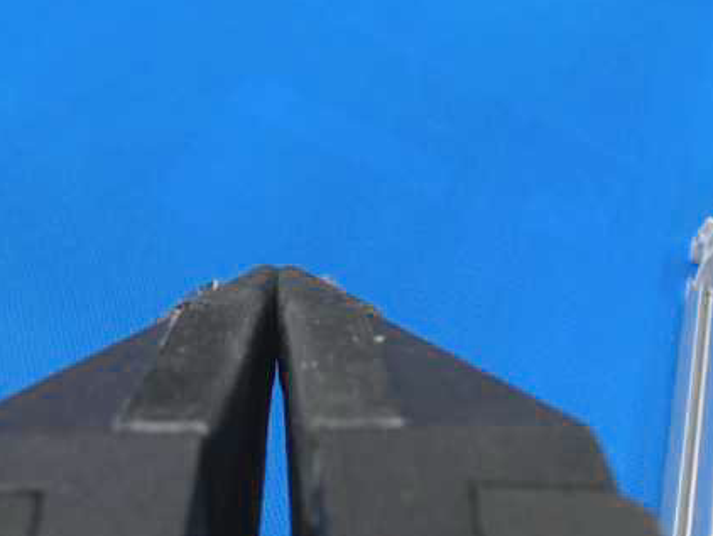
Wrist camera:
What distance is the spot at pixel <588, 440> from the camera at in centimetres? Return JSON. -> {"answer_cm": 9.4}
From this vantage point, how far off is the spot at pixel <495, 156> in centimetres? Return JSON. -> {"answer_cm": 35.4}
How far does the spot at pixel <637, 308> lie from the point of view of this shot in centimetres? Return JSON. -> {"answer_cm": 32.4}
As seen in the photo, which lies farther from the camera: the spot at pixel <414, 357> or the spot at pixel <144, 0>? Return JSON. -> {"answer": "spot at pixel <144, 0>"}
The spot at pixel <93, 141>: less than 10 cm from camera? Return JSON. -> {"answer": false}
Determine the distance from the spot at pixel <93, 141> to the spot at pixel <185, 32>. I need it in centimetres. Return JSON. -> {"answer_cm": 6.3}
